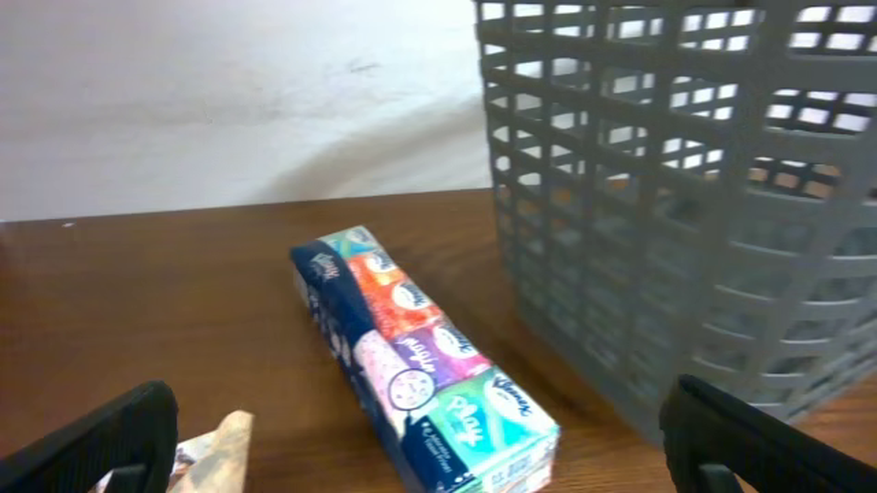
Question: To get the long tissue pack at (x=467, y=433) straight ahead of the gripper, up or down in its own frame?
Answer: down

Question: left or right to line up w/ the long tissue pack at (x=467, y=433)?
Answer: right

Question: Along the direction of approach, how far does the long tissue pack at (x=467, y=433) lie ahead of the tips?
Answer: 86 millimetres

